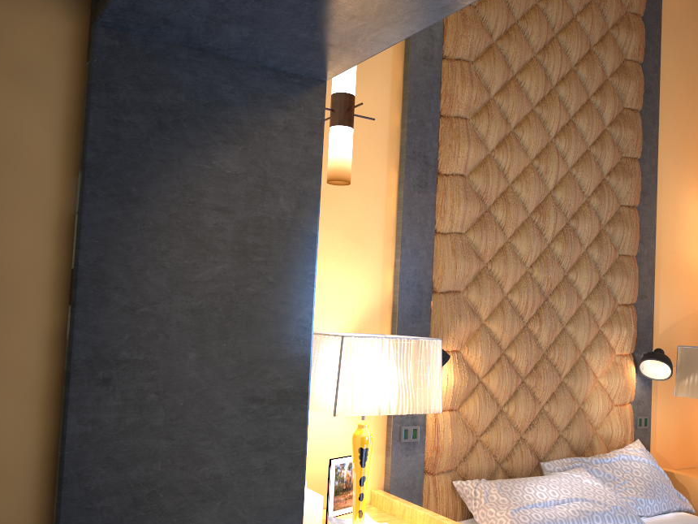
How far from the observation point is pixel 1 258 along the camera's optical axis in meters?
1.53

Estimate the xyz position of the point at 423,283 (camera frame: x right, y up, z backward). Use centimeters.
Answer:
(36, -11, -350)

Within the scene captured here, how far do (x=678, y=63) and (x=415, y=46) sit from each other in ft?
7.08

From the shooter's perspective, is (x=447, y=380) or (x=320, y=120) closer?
(x=320, y=120)

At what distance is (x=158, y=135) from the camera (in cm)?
167

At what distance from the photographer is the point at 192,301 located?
1689mm

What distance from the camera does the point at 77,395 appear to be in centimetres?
155

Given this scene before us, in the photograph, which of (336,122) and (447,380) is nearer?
(336,122)

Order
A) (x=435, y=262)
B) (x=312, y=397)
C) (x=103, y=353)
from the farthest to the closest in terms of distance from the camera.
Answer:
(x=435, y=262) → (x=312, y=397) → (x=103, y=353)

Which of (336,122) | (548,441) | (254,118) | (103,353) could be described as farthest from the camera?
(548,441)

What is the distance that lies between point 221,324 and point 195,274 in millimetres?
136

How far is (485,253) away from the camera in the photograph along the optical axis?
12.0 feet

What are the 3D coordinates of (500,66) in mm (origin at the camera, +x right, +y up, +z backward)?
(787, 1016, -3745)

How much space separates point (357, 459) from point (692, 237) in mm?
3016

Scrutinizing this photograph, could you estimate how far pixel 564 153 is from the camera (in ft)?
13.1

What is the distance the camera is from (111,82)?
63.7 inches

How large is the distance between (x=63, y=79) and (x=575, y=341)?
3.16 m

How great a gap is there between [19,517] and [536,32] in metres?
3.42

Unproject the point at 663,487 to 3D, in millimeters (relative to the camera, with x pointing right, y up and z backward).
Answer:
(1681, -1206, -3788)

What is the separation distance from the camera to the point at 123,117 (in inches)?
64.1

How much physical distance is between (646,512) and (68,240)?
324 centimetres

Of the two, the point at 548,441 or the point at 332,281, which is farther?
the point at 548,441

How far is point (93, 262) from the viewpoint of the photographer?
1.58m
